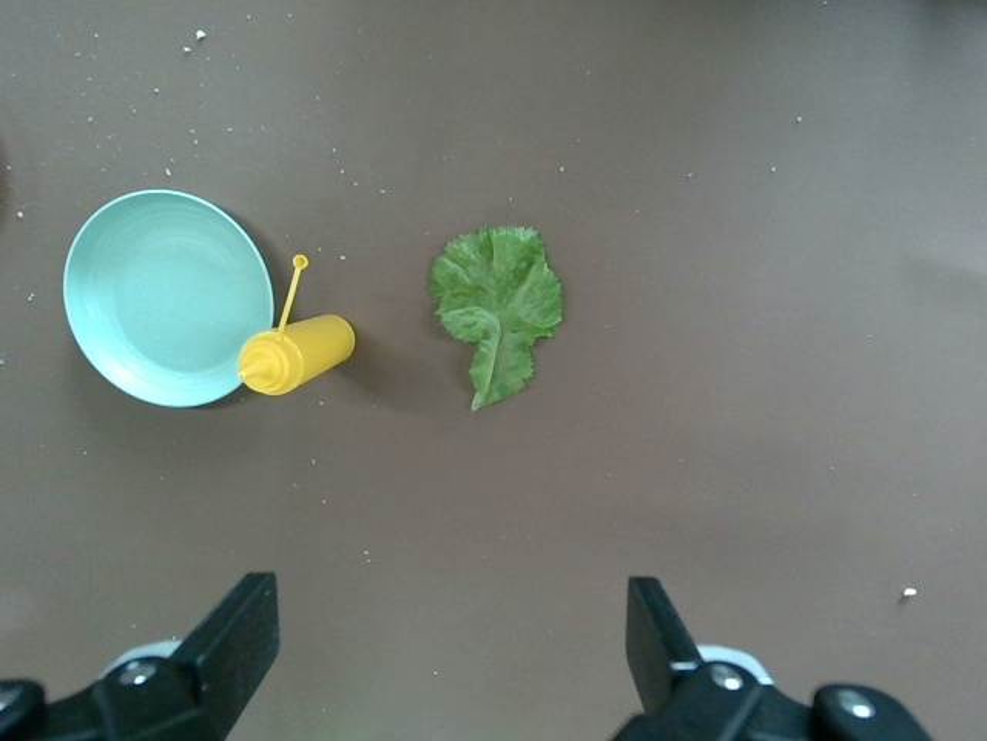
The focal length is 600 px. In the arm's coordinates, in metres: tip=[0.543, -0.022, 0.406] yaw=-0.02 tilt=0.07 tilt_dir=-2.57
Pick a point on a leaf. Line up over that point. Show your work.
Leaf: at (495, 286)
Where the gripper would land: (505, 372)
Gap right in the picture ≈ -0.008 m
Gap up in the picture ≈ 0.080 m
Picture right, in the arm's axes = (cos(yaw), sin(yaw)) = (cos(-0.02), sin(-0.02)) = (1.000, -0.020)
Picture up, in the arm's axes = (-sin(yaw), cos(yaw)) = (0.020, 1.000)
Move = gap right × picture right + gap up × picture up = -0.008 × (1.000, -0.020) + 0.080 × (0.020, 1.000) = (-0.006, 0.080) m
Goal = tip + move = (0.543, -0.022) + (-0.006, 0.080) = (0.537, 0.058) m
Distance to move = √((-0.006)² + 0.080²) = 0.080 m
Lined up before moving (within 0.02 m)? 0.080 ≥ 0.02, so no
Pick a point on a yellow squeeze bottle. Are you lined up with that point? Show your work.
Yellow squeeze bottle: at (286, 355)
Where the gripper would land: (505, 372)
Gap right in the picture ≈ -0.149 m
Gap up in the picture ≈ 0.034 m
Picture right, in the arm's axes = (cos(yaw), sin(yaw)) = (cos(-0.02), sin(-0.02)) = (1.000, -0.020)
Picture up, in the arm's axes = (-sin(yaw), cos(yaw)) = (0.020, 1.000)
Move = gap right × picture right + gap up × picture up = -0.149 × (1.000, -0.020) + 0.034 × (0.020, 1.000) = (-0.148, 0.037) m
Goal = tip + move = (0.543, -0.022) + (-0.148, 0.037) = (0.395, 0.015) m
Distance to move = √((-0.148)² + 0.037²) = 0.153 m
Lined up (within 0.02 m)? 0.153 ≥ 0.02, so no
